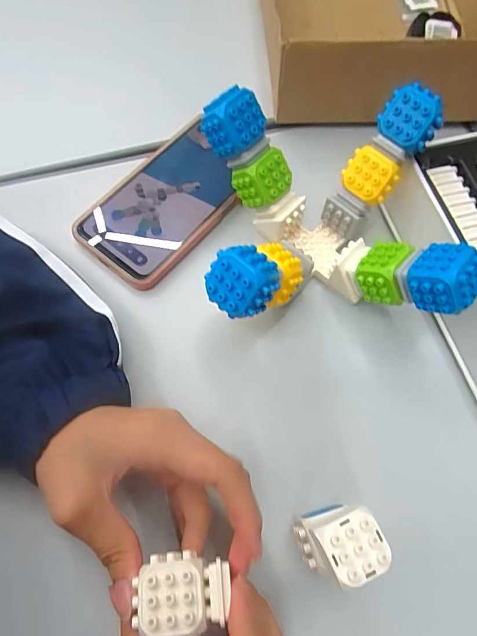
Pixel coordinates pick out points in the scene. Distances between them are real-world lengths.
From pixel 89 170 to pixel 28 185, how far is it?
0.053 m

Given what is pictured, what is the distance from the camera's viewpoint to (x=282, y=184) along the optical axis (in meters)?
0.291

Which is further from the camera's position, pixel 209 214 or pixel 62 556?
pixel 209 214

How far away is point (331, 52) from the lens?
32.1 centimetres

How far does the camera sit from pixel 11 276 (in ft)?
0.832

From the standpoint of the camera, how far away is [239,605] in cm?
16.2

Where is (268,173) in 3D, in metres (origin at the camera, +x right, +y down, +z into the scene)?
(0.021, -0.099, 0.284)

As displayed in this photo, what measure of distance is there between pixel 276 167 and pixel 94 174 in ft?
0.558

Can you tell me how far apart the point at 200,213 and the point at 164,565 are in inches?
9.93

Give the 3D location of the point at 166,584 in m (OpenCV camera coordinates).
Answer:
(-0.033, 0.122, 0.165)

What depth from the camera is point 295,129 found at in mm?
386

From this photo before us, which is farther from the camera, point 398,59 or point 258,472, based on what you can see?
point 398,59

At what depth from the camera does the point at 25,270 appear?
0.262m

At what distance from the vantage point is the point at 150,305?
307mm

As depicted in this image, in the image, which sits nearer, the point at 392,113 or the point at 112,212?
the point at 392,113

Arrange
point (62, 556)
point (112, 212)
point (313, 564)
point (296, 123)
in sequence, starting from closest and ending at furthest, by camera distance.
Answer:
point (313, 564), point (62, 556), point (112, 212), point (296, 123)

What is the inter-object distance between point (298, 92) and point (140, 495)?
0.345m

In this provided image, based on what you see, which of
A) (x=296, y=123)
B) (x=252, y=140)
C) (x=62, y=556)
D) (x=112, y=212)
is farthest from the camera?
(x=296, y=123)

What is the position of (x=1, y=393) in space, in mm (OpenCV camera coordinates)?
(-133, 43, 214)

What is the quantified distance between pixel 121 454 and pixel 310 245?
0.722 feet

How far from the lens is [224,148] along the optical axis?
0.920ft

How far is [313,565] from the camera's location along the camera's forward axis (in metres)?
0.201

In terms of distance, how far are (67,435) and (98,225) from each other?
0.181 metres
